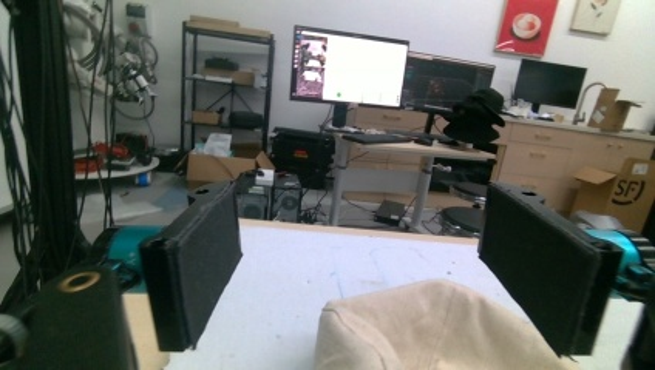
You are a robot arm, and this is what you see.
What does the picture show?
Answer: A robot gripper's two black jaws are open over a white tabletop with a beige cloth hat on it, in a cluttered lab or office.
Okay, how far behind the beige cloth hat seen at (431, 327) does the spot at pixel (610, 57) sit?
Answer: approximately 3.17 metres
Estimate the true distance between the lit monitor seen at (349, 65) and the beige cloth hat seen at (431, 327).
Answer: approximately 1.74 metres
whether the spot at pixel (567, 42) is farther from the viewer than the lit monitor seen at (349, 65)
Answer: yes
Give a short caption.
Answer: Robot gripper above a beige hat
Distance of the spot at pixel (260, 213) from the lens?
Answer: approximately 1.62 metres
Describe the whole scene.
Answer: Two black gripper jaws frame a white work surface with a beige cloth item, which looks like a hat, at the front. Behind it are a desk with monitors, a black shelving unit, cardboard boxes and wooden cabinets. Cables and equipment stand on the left, and pictures hang on the wall at the upper right.
